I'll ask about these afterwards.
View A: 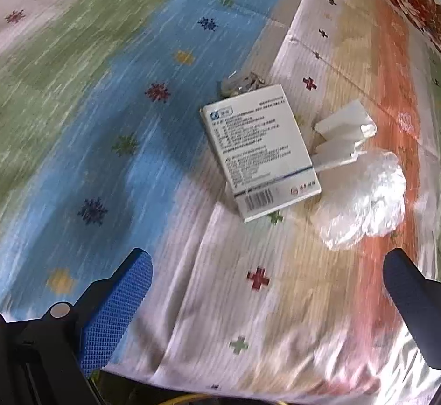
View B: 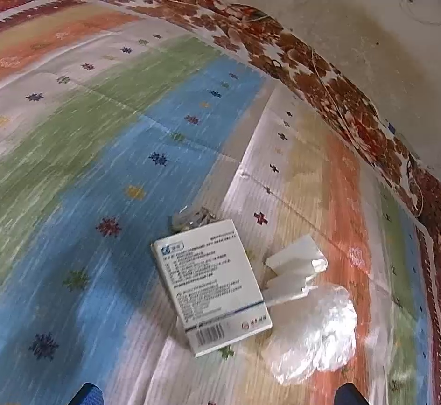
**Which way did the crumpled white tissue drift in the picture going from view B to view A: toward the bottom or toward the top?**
Toward the top

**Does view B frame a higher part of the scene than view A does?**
Yes

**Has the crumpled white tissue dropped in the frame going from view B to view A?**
No

